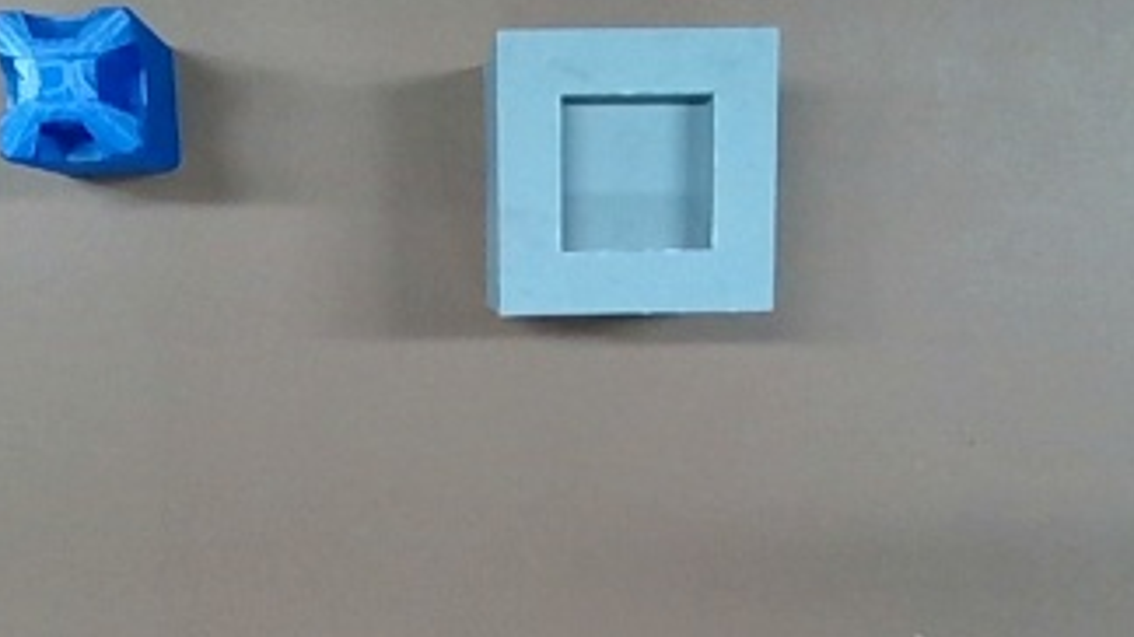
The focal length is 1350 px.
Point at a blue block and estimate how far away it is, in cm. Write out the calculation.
Position in the image: (631, 134)
Opposite edges: (488, 171), (775, 171)
Apparent size = 775 - 488 = 287 px
True size: about 9.3 cm
Depth = focal length * true size / apparent size = 1350 * 9.3 / 287 = 43.7 cm
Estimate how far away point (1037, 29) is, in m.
0.508
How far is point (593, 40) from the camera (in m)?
0.426
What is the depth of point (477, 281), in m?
0.514
